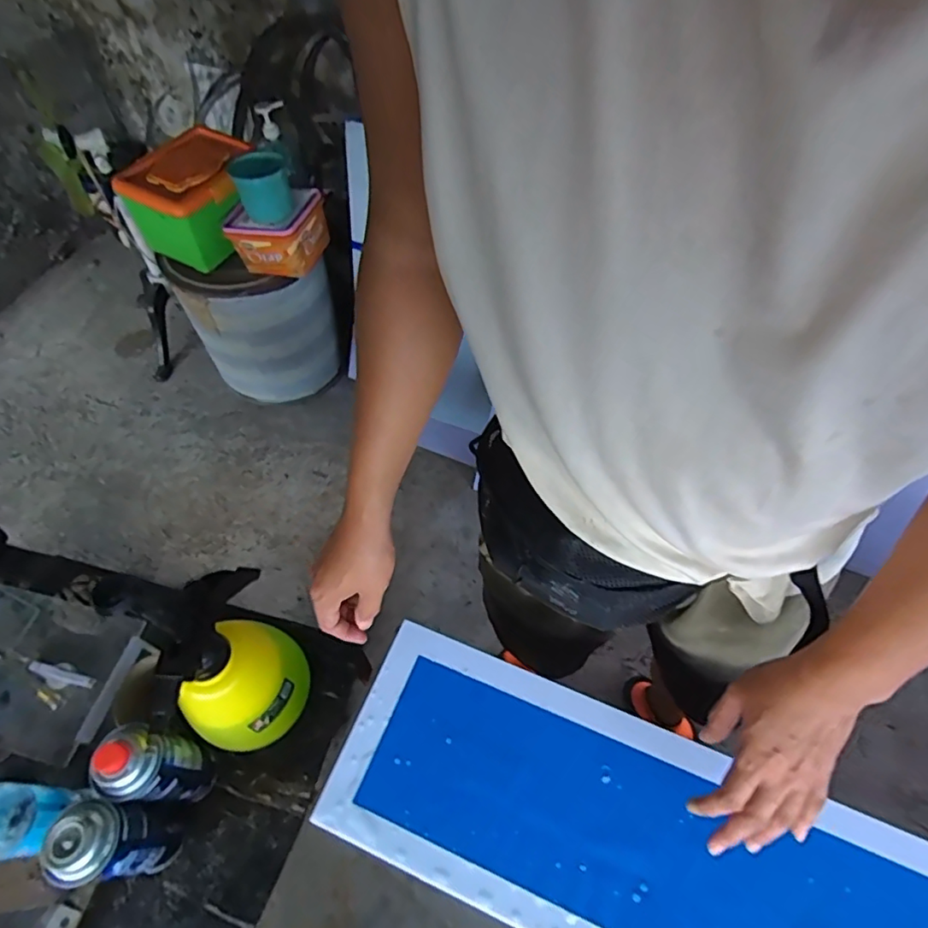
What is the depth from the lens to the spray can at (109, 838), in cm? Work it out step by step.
Edges: (37, 858), (180, 833)
Real size parallel to the image plane ~ 14.8 cm
Apparent size = sqrt((180 - 37)**2 + (858 - 833)**2) = 145 px
Focal length ~ 550 px
Distance from the camera = focal length * real size / apparent size = 550 * 14.8 / 145 = 56.1 cm
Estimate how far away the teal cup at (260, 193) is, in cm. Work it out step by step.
Edges: (250, 152), (284, 226)
Real size parallel to the image plane ~ 18.5 cm
Apparent size = sqrt((284 - 250)**2 + (226 - 152)**2) = 81 px
Distance from the camera = focal length * real size / apparent size = 550 * 18.5 / 81 = 125.6 cm
